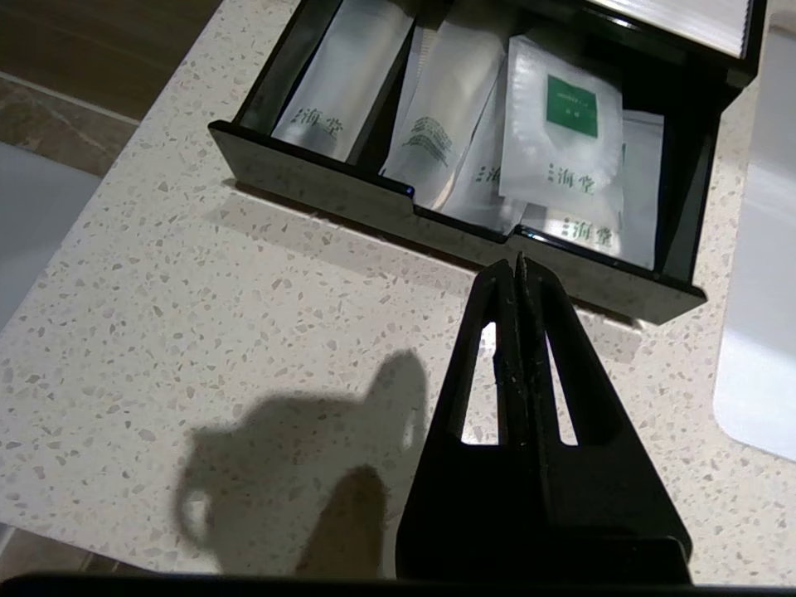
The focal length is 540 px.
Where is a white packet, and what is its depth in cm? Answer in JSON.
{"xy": [327, 110], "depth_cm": 24.7}
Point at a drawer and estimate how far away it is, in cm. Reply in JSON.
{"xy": [685, 77], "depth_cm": 26.2}
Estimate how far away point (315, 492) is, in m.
0.226
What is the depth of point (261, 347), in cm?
24.1
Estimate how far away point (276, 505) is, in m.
0.223
